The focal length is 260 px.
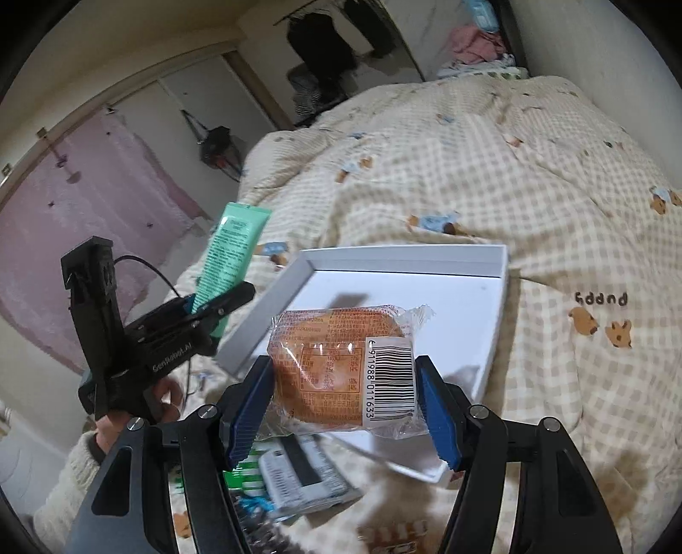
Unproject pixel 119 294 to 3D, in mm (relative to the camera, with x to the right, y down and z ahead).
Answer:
(-1312, 14, 1127)

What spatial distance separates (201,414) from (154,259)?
1.72 metres

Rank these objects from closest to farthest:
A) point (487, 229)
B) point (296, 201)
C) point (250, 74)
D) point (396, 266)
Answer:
point (487, 229)
point (396, 266)
point (296, 201)
point (250, 74)

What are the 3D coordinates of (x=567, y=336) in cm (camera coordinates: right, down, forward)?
(16.5, 3.3, 13.9)

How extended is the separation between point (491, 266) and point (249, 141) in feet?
8.05

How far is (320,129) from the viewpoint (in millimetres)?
921

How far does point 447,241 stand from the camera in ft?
0.84

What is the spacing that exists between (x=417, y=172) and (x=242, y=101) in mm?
2553

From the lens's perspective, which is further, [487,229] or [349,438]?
[487,229]

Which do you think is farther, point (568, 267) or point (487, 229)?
point (487, 229)

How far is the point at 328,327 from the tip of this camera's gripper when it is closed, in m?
0.02

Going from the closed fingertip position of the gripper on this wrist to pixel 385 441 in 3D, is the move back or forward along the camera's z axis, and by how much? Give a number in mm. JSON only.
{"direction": "forward", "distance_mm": 32}

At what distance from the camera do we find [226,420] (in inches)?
2.62

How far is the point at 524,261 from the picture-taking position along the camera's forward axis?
0.20 metres

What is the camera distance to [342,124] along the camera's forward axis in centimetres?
90.9

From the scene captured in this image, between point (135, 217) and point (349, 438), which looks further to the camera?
point (135, 217)

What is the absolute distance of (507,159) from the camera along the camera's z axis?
0.22m

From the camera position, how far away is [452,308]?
0.23 m

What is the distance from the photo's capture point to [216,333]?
8.31 inches

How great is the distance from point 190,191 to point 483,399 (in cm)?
200.3

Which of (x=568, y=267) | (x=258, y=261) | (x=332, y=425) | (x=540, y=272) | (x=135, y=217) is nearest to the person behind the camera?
(x=332, y=425)

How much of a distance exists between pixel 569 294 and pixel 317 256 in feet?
0.98

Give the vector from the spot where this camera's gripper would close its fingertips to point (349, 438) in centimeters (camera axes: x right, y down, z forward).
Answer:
(0.3, 7.4, 4.7)

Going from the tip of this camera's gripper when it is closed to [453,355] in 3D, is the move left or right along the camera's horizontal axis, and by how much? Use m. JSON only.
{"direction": "right", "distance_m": 0.087}

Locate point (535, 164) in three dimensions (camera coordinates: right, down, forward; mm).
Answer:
(211, -141, 208)

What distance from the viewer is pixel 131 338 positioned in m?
0.16

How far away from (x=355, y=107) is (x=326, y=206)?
2.692 feet
